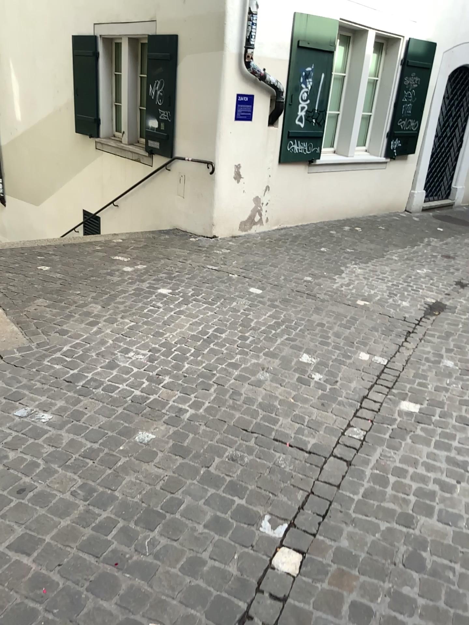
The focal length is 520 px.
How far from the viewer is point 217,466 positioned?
234cm

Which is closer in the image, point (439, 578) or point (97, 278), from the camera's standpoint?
point (439, 578)

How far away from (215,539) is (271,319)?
226 cm

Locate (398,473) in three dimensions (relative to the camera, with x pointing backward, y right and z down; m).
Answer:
(-2.40, 0.76, 0.78)

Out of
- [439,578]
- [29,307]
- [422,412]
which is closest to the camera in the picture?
[439,578]

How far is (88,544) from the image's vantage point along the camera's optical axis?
184 cm

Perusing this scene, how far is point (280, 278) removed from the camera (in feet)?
16.1

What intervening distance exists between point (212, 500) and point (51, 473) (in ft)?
2.24

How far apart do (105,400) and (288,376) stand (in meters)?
1.14

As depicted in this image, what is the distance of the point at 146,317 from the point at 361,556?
237 centimetres

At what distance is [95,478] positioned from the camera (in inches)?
85.3

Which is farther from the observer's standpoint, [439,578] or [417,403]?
[417,403]

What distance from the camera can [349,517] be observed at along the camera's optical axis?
211 cm

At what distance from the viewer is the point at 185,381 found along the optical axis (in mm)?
3047

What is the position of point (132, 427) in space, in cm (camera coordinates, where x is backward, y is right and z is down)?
(-255, -50, 60)

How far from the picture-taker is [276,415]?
9.21 ft

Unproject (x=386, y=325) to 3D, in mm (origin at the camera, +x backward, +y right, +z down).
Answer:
(-4199, 1236, 155)

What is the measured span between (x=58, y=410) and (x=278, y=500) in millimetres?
1203

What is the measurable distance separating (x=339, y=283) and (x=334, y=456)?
8.81ft

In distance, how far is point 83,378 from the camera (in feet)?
9.68

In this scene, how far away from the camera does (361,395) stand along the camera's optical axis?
3.11 metres

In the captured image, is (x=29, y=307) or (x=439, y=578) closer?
(x=439, y=578)

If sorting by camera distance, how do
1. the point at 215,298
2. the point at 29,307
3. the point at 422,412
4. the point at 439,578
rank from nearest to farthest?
the point at 439,578 → the point at 422,412 → the point at 29,307 → the point at 215,298
